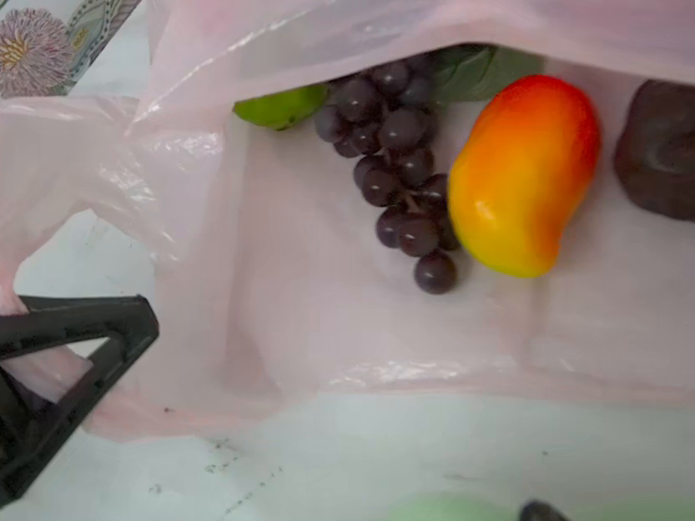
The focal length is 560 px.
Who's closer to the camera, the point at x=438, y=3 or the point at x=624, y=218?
The point at x=438, y=3.
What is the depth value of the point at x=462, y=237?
24.8 centimeters.
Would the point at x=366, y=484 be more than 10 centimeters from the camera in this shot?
Yes.
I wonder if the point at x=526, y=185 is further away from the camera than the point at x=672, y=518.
Yes.
